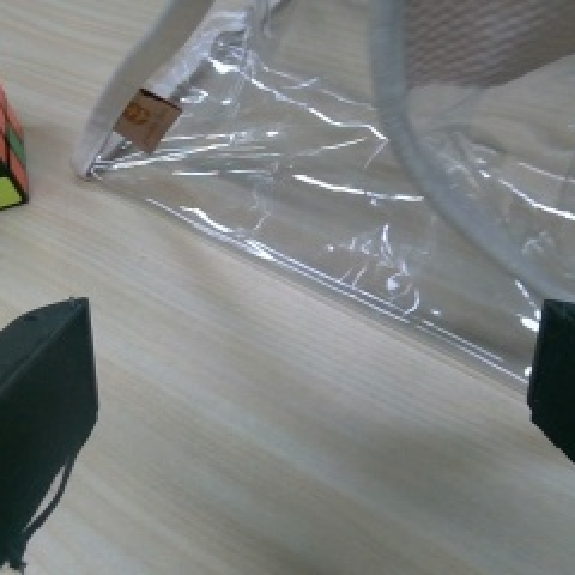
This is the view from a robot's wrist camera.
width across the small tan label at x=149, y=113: 0.017 m.
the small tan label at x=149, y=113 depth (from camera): 0.204 m.
